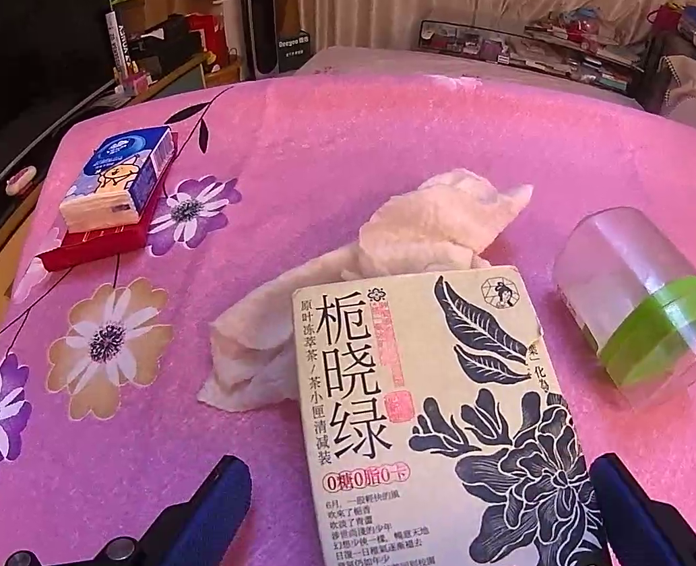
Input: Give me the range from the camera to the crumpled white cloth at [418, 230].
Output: 15.2 cm
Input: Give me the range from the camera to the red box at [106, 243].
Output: 20.3 cm
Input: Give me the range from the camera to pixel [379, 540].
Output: 7.9 cm
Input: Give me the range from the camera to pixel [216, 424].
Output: 14.0 cm
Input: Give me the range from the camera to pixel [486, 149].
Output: 24.8 cm
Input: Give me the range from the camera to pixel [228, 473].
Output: 9.8 cm
